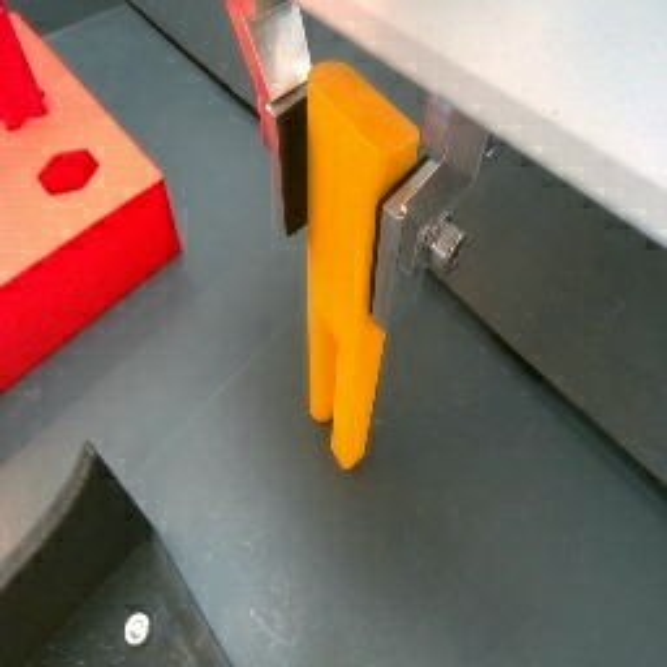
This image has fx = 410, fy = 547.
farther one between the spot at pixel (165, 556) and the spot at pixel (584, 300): spot at pixel (584, 300)
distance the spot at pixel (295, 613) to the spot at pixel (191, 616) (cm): 4.8
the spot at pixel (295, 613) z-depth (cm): 19.2
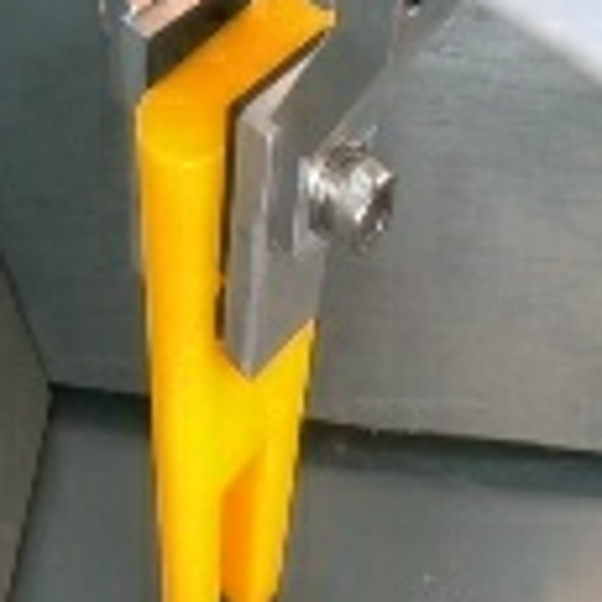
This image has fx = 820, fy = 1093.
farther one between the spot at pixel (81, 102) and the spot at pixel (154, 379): spot at pixel (81, 102)
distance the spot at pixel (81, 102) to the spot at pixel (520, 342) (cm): 15.2
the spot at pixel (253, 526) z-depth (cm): 21.2
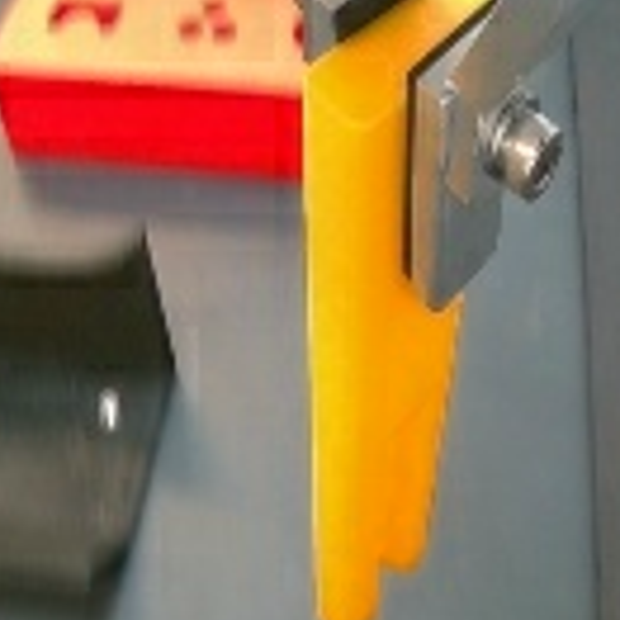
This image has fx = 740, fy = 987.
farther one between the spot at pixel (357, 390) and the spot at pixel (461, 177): spot at pixel (357, 390)
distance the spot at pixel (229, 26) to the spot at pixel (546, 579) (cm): 29.3
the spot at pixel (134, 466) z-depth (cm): 34.7
